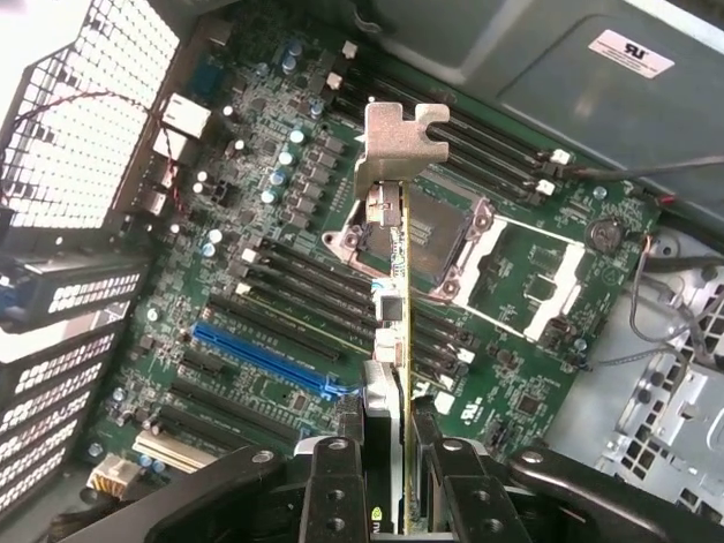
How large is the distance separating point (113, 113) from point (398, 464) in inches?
8.01

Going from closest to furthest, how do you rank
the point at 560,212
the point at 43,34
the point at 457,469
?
the point at 457,469 < the point at 43,34 < the point at 560,212

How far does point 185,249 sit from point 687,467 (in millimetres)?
340

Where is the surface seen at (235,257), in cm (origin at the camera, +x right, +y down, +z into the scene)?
(-8.1, -0.9, 29.0)

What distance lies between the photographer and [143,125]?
0.246 metres

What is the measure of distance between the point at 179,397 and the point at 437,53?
0.878 feet

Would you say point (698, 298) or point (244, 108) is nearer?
point (244, 108)

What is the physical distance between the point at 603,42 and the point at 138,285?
277mm

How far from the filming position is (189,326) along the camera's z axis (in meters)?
0.294

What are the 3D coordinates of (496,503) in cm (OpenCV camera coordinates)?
(2.5, 4.3, 8.3)

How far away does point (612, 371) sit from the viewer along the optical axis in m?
0.324

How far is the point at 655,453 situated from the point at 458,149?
0.783 ft

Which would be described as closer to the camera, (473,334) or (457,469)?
(457,469)

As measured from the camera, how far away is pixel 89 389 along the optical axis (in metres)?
0.278

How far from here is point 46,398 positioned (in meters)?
0.229

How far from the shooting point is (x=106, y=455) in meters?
0.298

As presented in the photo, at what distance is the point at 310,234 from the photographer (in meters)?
0.291

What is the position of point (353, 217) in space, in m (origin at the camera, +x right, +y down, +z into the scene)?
(-0.005, -0.034, 0.287)

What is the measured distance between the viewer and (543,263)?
29.8 centimetres

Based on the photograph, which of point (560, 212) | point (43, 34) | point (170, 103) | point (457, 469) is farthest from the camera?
point (560, 212)

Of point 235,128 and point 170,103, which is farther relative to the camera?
point 235,128

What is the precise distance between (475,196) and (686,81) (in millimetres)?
126

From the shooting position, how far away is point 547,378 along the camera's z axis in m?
0.305
